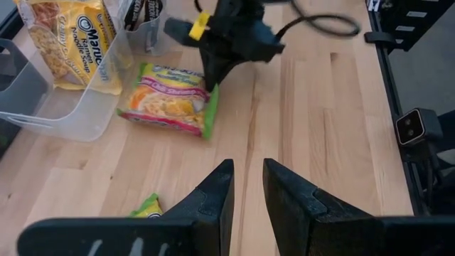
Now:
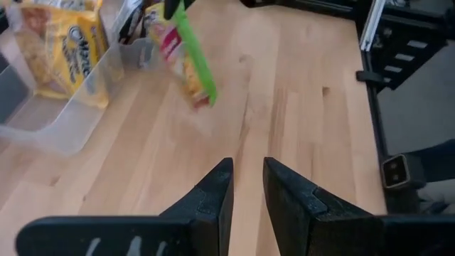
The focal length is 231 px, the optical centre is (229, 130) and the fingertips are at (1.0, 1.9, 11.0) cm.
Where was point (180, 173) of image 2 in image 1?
[196, 149]
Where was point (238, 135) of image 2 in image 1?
[249, 107]
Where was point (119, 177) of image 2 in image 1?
[140, 157]
